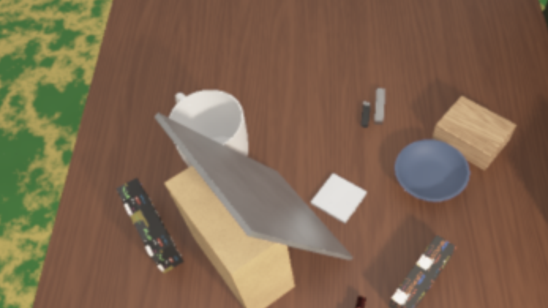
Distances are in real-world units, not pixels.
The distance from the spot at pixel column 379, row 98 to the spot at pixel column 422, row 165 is 5.0 inches.
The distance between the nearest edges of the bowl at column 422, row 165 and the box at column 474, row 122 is 0.3 inches.
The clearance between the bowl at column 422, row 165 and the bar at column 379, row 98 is 2.4 inches.
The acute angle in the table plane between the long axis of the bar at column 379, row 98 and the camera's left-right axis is 82°.
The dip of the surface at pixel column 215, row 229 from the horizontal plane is 0°.
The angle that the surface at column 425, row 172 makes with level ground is 0°.
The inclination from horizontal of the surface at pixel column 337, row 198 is 0°.
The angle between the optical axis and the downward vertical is 35°.
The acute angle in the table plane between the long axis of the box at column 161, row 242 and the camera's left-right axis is 60°.
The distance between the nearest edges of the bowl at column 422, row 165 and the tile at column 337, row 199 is 1.8 inches.
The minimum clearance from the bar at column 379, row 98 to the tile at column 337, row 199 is 4.2 inches.
